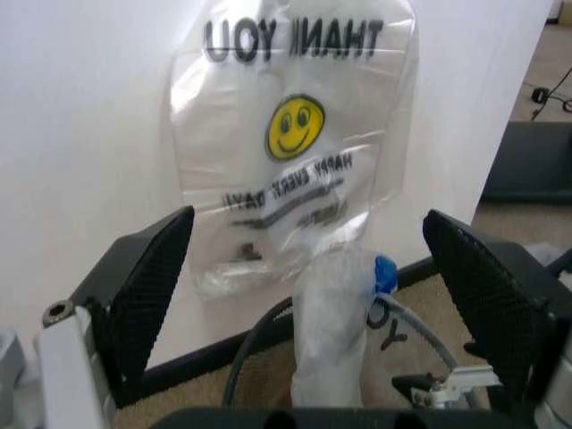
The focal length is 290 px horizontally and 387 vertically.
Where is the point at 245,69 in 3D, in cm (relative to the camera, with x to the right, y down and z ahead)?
(-4.3, -11.9, 31.2)

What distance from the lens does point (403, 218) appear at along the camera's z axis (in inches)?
23.89

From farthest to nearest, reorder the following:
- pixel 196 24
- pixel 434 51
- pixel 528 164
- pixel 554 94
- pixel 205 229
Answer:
1. pixel 554 94
2. pixel 528 164
3. pixel 434 51
4. pixel 205 229
5. pixel 196 24

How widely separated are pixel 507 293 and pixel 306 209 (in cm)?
36.0

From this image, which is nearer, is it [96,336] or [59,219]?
[96,336]

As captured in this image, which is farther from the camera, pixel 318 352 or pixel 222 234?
pixel 222 234

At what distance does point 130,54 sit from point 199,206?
0.143 metres

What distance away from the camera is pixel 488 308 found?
8.9cm

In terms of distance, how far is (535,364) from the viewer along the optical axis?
74mm

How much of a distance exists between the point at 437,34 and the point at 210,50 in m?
0.357

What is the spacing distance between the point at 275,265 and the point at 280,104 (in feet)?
0.563

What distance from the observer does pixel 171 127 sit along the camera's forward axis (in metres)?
0.352

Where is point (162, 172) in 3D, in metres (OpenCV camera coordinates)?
(-0.158, -0.042, 0.371)

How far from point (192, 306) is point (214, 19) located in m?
0.333

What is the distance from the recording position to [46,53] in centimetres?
28.0

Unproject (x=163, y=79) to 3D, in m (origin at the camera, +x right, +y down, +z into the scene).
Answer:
(-0.139, -0.116, 0.328)

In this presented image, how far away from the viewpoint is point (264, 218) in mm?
383

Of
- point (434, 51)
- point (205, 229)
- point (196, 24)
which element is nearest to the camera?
point (196, 24)

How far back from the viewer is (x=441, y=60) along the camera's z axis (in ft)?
1.548

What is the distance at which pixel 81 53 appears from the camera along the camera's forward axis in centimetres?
29.0

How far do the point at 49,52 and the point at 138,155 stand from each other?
0.110m

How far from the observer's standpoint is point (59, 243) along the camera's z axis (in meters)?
0.358
